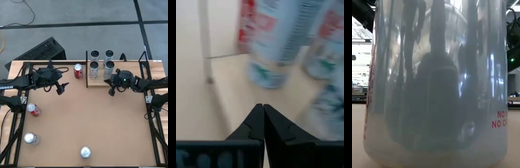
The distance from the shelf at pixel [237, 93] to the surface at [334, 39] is 12.5 cm.
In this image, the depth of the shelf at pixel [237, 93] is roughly 17.7 cm.
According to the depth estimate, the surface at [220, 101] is 17.0 cm from the camera.
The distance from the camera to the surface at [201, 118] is 19.5 cm.
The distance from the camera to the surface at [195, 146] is 3.3 cm.
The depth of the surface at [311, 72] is 21.5 cm.
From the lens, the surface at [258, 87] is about 19.0 cm away.
